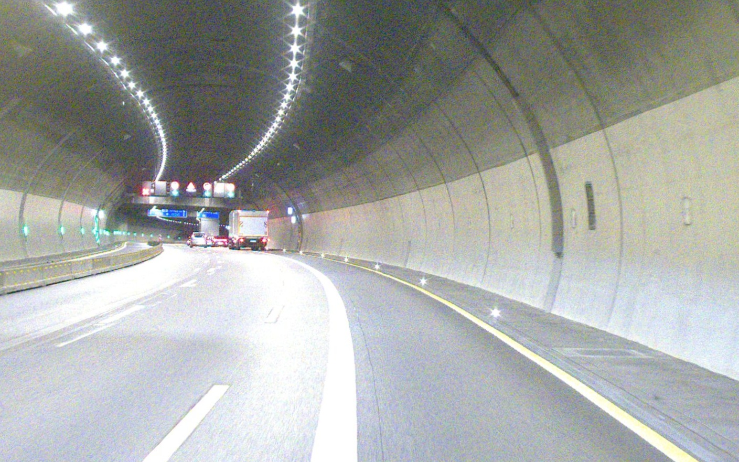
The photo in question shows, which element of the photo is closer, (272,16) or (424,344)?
(424,344)

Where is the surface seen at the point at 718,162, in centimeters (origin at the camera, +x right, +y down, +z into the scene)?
(393, -77, 2019)

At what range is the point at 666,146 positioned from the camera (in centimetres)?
2306

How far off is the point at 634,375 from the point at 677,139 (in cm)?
547

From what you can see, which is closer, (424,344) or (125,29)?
(424,344)

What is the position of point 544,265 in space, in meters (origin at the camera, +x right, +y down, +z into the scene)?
(3.66, 0.72, 37.48)

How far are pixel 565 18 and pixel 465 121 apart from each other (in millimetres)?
20855

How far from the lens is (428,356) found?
20.6 meters

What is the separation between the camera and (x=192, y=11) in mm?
56009

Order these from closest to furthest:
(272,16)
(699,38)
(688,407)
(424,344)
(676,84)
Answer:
1. (688,407)
2. (699,38)
3. (676,84)
4. (424,344)
5. (272,16)

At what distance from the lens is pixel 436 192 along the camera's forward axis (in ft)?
219

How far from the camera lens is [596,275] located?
29834 millimetres

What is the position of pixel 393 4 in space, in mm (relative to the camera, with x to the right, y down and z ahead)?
(536, -5013, 40089)

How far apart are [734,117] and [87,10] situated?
35146 mm

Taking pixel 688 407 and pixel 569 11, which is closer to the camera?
pixel 688 407

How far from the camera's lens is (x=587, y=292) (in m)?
30.5

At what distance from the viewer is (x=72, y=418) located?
46.4 feet

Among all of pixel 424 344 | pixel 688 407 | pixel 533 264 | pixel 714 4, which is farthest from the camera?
pixel 533 264

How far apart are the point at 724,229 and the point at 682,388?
442 centimetres

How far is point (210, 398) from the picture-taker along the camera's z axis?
52.3 feet

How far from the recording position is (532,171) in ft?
128

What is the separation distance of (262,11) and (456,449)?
4242 centimetres

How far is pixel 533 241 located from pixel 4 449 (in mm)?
28550
